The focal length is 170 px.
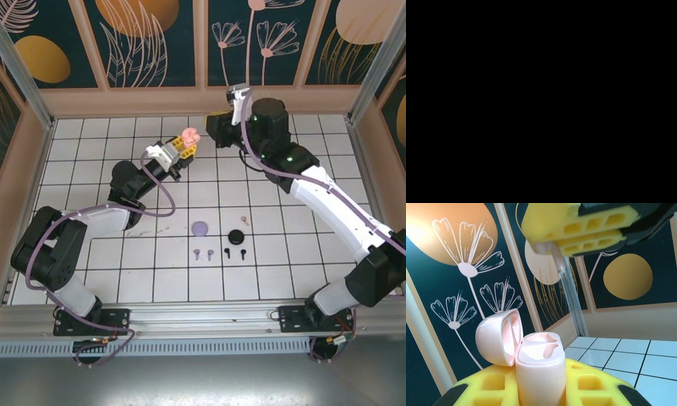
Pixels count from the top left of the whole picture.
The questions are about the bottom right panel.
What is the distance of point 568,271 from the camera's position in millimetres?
787

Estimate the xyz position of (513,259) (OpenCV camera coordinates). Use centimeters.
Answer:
(-9.7, -16.5, 60.5)

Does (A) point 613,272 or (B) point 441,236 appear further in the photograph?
(A) point 613,272

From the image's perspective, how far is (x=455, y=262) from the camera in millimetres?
456

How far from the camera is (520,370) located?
0.062m

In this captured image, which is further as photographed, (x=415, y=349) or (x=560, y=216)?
(x=415, y=349)

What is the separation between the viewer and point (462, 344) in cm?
45.1

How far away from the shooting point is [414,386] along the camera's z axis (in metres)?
0.370

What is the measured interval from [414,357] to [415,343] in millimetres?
32

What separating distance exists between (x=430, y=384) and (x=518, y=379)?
0.442m

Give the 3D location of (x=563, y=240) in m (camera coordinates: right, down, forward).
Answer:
(0.016, -0.044, 0.113)

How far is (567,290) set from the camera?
0.808 metres

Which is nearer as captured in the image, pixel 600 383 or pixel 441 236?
pixel 600 383

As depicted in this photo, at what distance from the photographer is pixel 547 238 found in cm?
10.1

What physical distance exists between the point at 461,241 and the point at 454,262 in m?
0.068

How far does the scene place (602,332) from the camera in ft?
2.590

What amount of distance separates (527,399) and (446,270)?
18.38 inches
